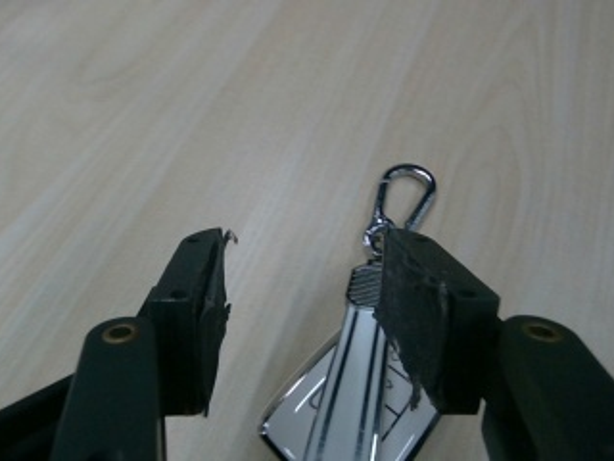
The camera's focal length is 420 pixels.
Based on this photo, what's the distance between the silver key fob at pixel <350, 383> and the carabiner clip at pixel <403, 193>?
The silver key fob at pixel <350, 383> and the carabiner clip at pixel <403, 193> sit about 8.0 cm from each other.

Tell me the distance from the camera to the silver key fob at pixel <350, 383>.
Relative to the camera, the silver key fob at pixel <350, 383> sits at a depth of 12.7 cm.

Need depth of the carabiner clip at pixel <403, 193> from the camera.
The carabiner clip at pixel <403, 193> lies at roughly 17.2 cm from the camera.

